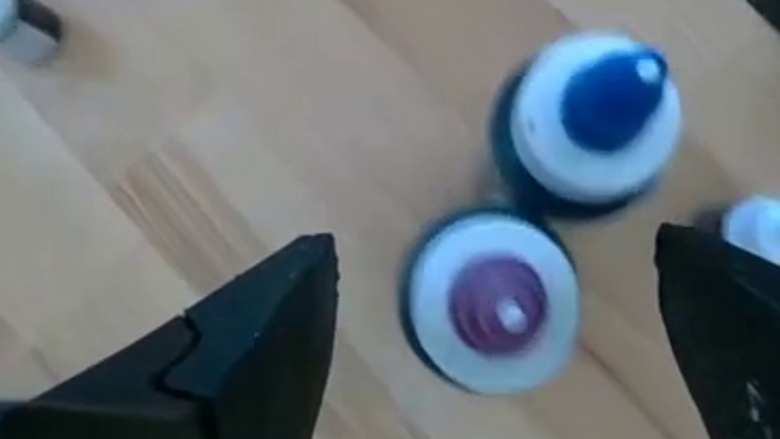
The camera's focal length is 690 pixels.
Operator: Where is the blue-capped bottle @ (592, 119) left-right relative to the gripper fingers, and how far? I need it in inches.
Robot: Right: 0.5 in
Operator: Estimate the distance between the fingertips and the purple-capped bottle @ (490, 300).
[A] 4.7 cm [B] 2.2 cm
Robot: B
